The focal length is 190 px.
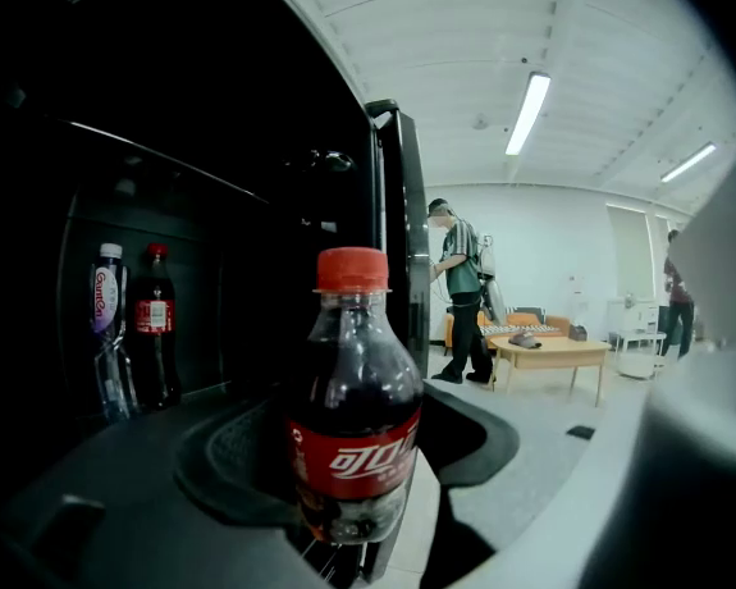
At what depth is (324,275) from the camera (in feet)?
0.354

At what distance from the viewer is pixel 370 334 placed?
103 millimetres

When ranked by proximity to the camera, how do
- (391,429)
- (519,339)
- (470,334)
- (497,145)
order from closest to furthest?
(391,429)
(519,339)
(470,334)
(497,145)

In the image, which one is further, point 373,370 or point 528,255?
point 528,255

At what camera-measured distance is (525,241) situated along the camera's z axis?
263.2 centimetres

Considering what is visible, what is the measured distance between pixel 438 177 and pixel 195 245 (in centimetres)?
370.3

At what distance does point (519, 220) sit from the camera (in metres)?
2.660

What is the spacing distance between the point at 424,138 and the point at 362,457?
3155 millimetres

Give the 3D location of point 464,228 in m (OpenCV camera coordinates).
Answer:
(0.823, -0.554, 1.522)

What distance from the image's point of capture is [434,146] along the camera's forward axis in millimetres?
2326

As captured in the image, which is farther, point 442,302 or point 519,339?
point 442,302

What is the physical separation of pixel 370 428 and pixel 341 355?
1.60 inches

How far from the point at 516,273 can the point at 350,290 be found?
3526mm

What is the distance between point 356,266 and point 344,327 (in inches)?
1.32

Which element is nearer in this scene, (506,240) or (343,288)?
(343,288)

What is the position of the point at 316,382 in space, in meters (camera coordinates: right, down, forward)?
(-0.026, 0.046, 0.093)

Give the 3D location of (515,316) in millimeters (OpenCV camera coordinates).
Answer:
(2183, 335, 2522)

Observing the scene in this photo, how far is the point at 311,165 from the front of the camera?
8.21 inches

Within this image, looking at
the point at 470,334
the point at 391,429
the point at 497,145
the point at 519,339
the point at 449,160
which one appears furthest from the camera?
the point at 449,160

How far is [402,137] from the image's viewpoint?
0.225m

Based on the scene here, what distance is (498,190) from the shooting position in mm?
2754

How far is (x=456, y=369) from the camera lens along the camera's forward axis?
5.234ft

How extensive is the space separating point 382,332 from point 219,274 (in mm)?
370
